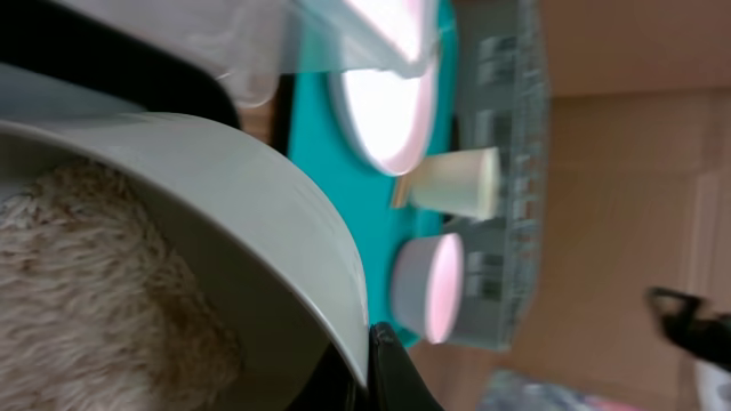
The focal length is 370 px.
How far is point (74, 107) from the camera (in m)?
0.135
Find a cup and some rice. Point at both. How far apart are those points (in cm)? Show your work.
Cup: at (427, 268), depth ~ 36.9 cm
Rice: at (118, 343), depth ~ 10.6 cm
Offset in the image plane ~ 13.5 cm
Depth offset = 36.9 - 10.6 = 26.3 cm
Total distance = sqrt(offset in the image plane**2 + depth offset**2) = sqrt(13.5**2 + 26.3**2) = 29.6 cm
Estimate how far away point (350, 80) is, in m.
0.291
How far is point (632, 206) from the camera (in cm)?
91.3
